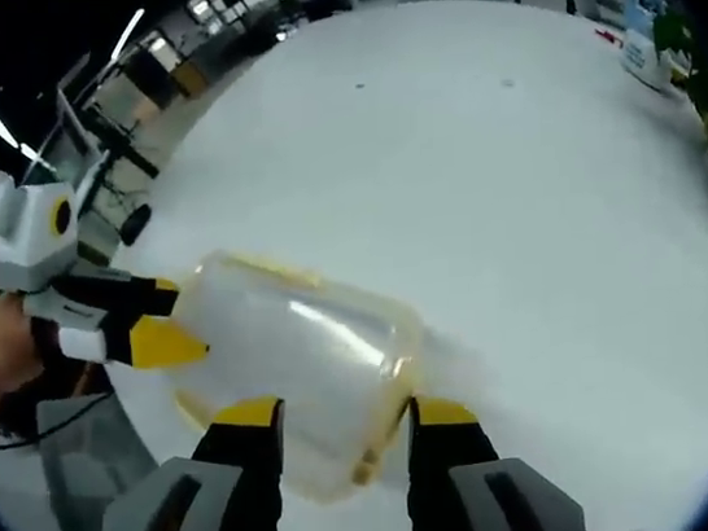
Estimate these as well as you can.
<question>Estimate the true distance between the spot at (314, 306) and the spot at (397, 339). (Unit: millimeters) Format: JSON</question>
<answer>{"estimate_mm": 74}</answer>
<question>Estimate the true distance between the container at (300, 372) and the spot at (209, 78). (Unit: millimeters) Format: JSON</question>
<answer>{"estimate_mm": 4671}</answer>
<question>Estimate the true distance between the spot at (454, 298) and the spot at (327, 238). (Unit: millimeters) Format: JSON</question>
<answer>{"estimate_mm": 123}</answer>
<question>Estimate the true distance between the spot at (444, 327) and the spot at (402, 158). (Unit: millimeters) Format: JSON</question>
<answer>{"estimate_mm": 168}</answer>
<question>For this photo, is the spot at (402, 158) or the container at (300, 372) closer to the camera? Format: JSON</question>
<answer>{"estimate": "container at (300, 372)"}</answer>
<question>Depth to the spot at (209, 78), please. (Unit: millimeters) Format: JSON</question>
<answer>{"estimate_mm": 3066}</answer>
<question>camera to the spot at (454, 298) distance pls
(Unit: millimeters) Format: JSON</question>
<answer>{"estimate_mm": 186}</answer>
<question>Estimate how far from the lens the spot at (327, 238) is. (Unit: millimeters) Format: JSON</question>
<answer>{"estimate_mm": 246}</answer>
